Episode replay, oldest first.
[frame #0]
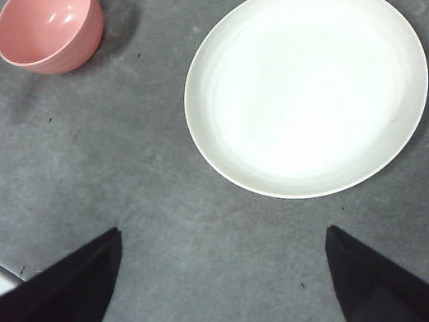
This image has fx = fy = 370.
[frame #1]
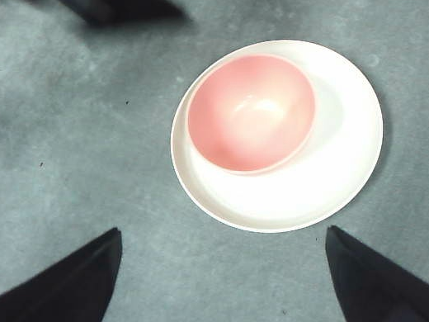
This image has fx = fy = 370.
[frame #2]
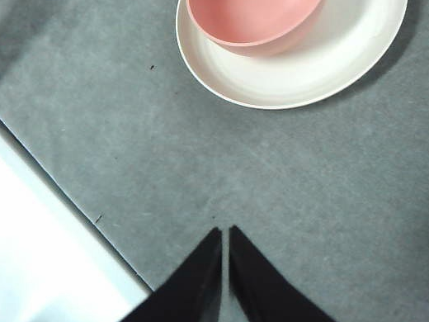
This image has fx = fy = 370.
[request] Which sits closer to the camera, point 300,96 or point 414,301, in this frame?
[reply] Point 414,301
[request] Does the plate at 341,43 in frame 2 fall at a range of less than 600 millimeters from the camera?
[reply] Yes
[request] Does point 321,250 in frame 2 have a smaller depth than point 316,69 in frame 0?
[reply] Yes
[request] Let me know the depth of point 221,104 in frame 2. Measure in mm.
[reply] 345 millimeters
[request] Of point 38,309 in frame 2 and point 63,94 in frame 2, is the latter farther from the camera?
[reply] Yes
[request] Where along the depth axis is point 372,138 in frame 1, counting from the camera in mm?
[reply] 333 millimeters
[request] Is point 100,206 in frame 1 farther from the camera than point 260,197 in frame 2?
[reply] Yes
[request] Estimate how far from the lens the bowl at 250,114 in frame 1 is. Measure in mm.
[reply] 398 millimeters
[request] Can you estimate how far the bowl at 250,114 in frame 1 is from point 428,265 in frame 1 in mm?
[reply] 213 millimeters
